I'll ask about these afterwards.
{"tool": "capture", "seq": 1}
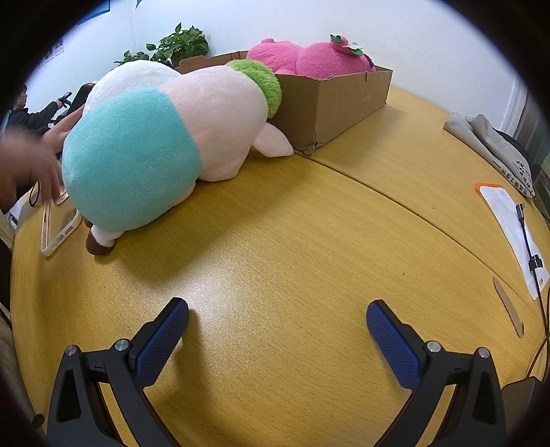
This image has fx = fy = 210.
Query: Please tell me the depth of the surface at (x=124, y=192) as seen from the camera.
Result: 96 millimetres
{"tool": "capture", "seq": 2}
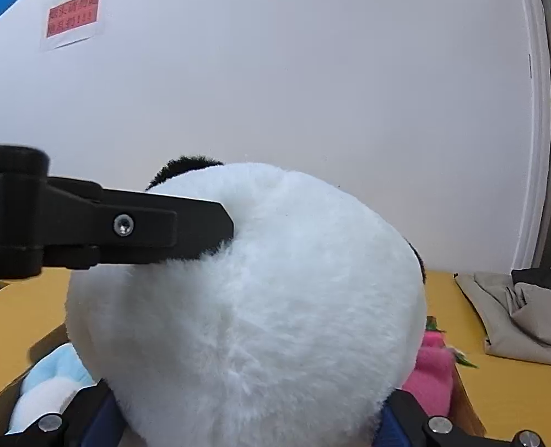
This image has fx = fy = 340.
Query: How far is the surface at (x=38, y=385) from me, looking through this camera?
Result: 198 millimetres
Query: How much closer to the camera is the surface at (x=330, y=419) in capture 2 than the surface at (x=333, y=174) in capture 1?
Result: 100 millimetres
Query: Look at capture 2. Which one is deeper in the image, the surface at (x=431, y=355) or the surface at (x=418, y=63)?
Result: The surface at (x=418, y=63)
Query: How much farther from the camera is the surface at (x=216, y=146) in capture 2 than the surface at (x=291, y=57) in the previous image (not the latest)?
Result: 540 millimetres
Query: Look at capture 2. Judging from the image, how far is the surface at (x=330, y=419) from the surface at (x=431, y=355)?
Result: 200 millimetres
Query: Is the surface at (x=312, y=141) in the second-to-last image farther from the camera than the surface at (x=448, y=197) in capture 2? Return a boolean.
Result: False
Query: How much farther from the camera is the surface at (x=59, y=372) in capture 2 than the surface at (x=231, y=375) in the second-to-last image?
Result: 124 millimetres
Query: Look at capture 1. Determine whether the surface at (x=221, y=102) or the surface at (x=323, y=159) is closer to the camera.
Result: The surface at (x=221, y=102)
